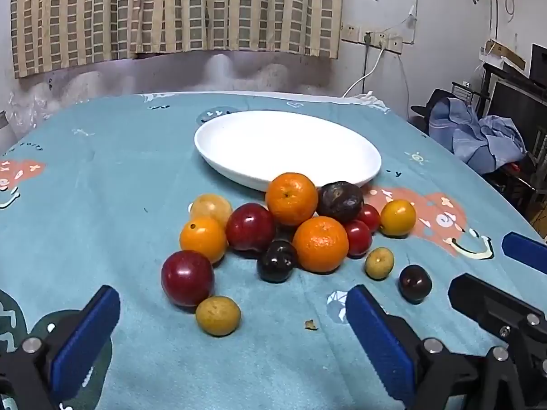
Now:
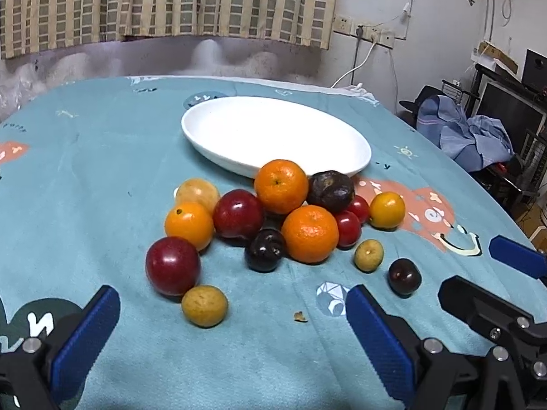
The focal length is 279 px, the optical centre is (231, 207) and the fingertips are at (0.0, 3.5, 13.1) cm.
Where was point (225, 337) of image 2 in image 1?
[237, 345]
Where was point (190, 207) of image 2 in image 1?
[203, 222]
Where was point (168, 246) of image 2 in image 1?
[182, 259]
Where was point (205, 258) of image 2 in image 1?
[218, 271]
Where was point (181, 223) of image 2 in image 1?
[195, 237]
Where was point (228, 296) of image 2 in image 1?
[240, 306]
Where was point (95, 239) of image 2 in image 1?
[112, 253]
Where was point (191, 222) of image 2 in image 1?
[204, 236]
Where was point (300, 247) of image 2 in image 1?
[311, 257]
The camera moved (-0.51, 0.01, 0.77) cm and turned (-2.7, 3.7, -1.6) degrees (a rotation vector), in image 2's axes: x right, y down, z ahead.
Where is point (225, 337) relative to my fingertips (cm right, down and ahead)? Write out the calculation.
Same point in image 1: (237, 345)
Lens distortion: too large to triangulate
Depth ~ 15.6 cm
Right of the camera ~ -0.4 cm
Down from the camera ~ 7.9 cm
Offset = (right, down, depth) - fingertips = (-0.4, 7.9, 15.6) - (0.0, 3.5, 13.1) = (-0.4, 4.4, 2.5) cm
If I closed now, would that point be between the fingertips? no
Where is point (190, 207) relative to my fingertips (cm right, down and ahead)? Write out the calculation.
Same point in image 1: (203, 222)
Lens distortion: small
Corrected for the turn = (203, 222) rotated by (2.7, -3.7, 1.6) degrees = (184, 208)
Shift in x = 184 - 190 = -6 px, too small to triangulate
Depth ~ 20.5 cm
Right of the camera = (x - centre x) * depth / focal length = (190 - 231) * 20.5 / 279 = -3.0 cm
Down from the camera = (y - centre y) * depth / focal length = (207 - 207) * 20.5 / 279 = 0.0 cm
Offset = (right, down, depth) - fingertips = (-3.0, 0.0, 20.5) - (0.0, 3.5, 13.1) = (-3.0, -3.5, 7.4) cm
If I closed now, would that point be between the fingertips? no
